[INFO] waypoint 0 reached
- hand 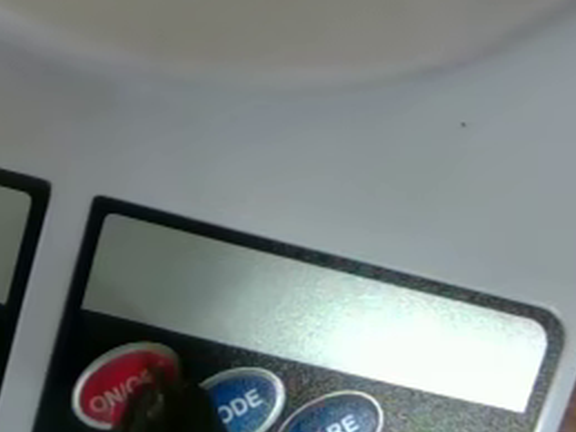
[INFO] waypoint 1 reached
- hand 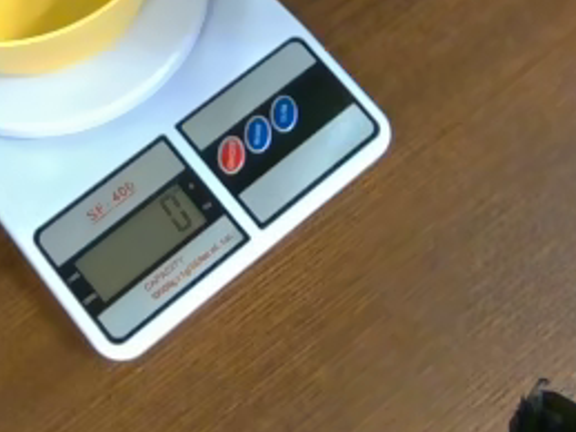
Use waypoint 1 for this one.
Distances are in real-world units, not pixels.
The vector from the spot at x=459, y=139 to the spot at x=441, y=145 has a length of 9 millimeters.
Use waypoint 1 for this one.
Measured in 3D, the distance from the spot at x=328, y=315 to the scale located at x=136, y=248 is 82 millimeters.
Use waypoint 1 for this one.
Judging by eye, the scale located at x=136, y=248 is 284 millimeters from the camera.
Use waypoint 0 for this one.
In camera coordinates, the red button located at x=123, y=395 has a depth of 96 millimeters.
